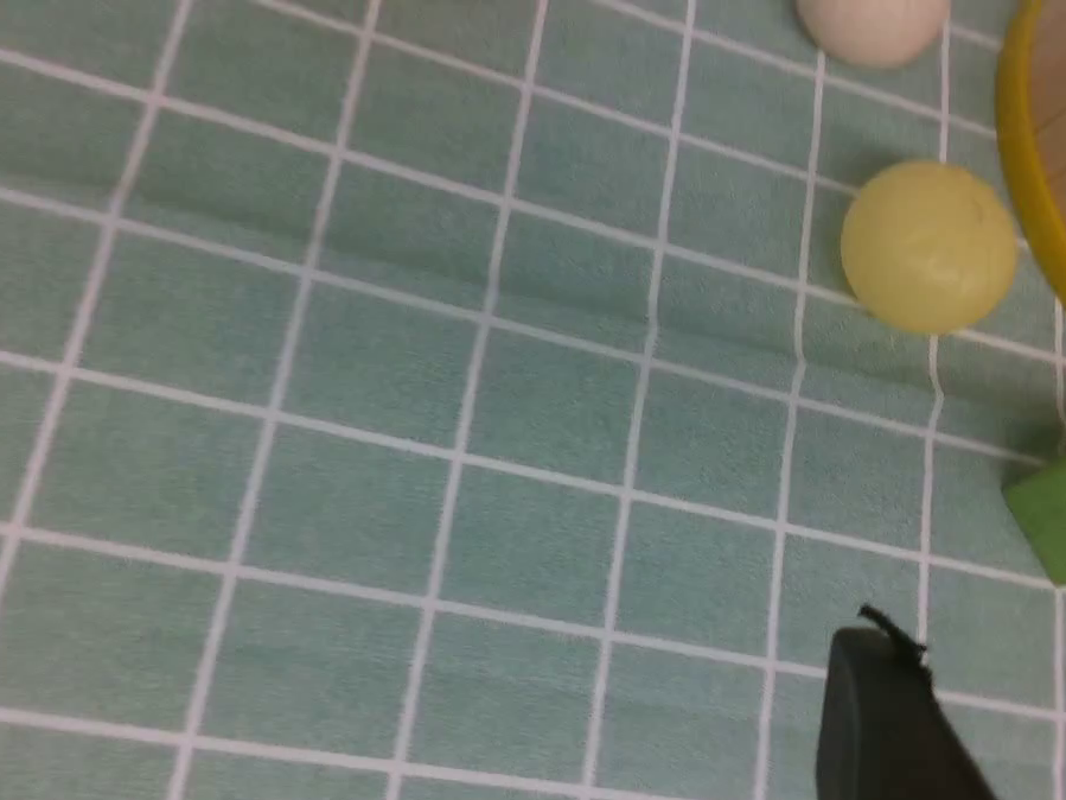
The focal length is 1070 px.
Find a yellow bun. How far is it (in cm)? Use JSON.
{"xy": [926, 235], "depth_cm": 31.3}
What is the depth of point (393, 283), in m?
0.288
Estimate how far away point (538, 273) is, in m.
0.305
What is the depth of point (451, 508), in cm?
27.7
